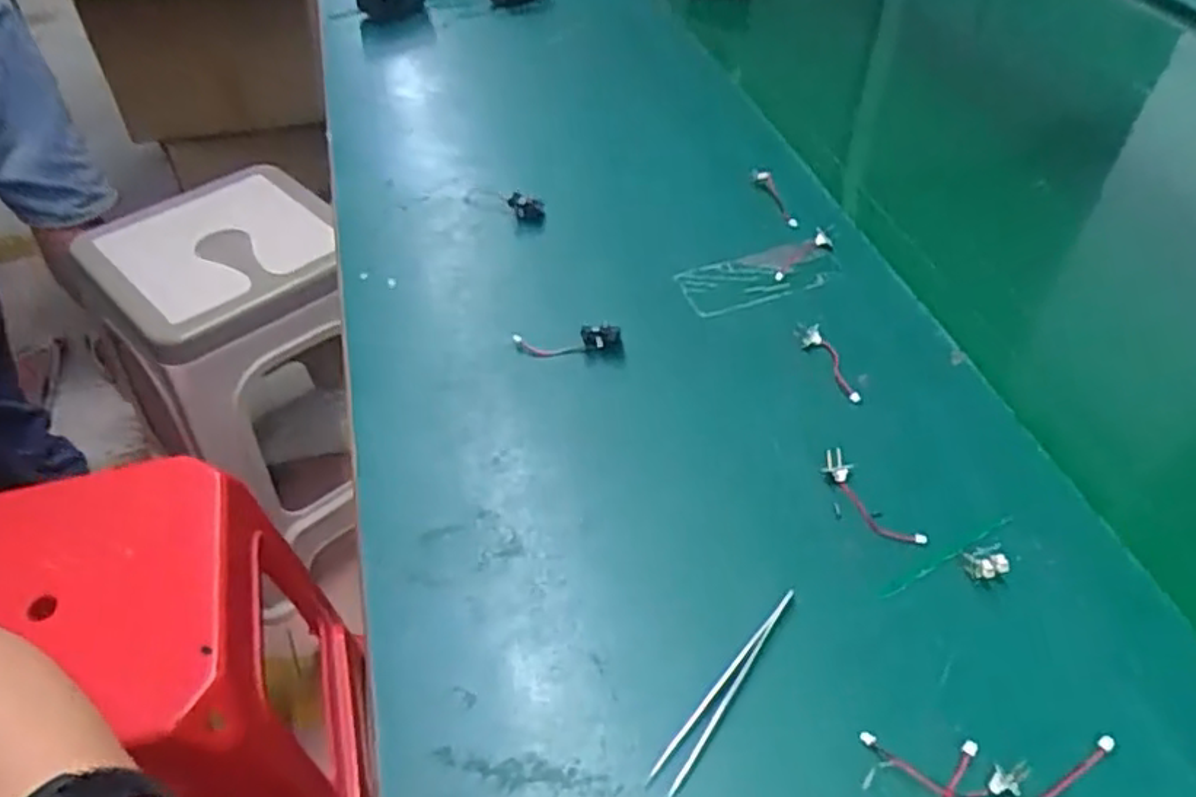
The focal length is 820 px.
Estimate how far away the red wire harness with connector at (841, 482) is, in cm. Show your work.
Edges: (827, 450), (921, 546)
Actual span ~ 6.4 cm
Span in the image = sqrt((921 - 827)**2 + (546 - 450)**2) = 134 px
Depth = focal length * actual span / span in the image = 820 * 6.4 / 134 = 39.2 cm
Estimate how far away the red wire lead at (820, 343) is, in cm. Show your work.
Edges: (804, 328), (859, 404)
Actual span ~ 5.2 cm
Span in the image = sqrt((859 - 804)**2 + (404 - 328)**2) = 94 px
Depth = focal length * actual span / span in the image = 820 * 5.2 / 94 = 45.4 cm
